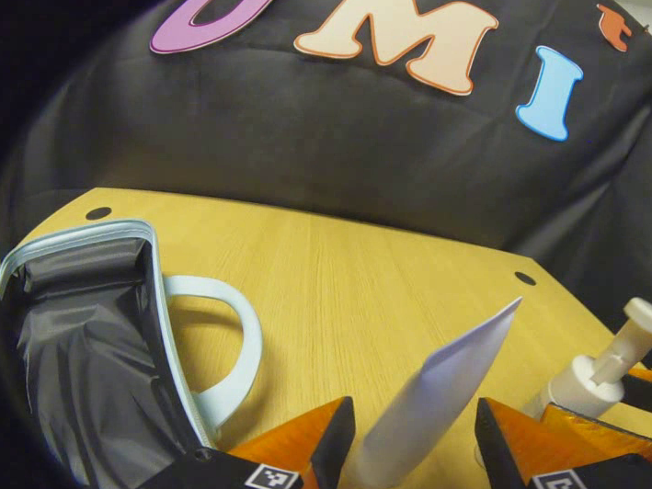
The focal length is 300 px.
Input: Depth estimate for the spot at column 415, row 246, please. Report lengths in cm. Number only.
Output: 52.2
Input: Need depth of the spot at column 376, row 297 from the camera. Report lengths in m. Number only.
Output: 0.348
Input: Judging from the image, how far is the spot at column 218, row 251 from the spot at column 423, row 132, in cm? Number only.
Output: 41.1
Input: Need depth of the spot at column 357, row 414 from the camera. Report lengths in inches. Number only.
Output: 7.3
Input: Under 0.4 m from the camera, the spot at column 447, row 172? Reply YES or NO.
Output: NO
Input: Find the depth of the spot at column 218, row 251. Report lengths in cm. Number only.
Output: 38.1
